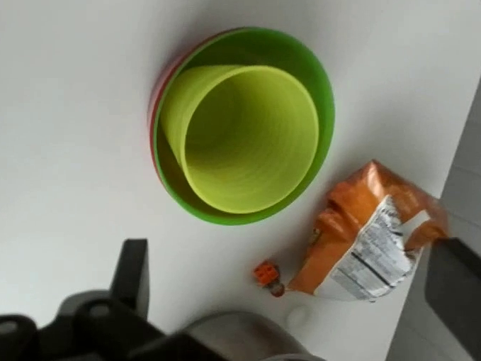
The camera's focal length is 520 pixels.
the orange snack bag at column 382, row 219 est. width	8.4 centimeters
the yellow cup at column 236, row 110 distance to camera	36.1 centimeters
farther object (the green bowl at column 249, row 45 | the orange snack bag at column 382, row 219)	The orange snack bag
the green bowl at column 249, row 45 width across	12.0 centimeters
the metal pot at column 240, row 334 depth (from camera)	41.5 centimeters
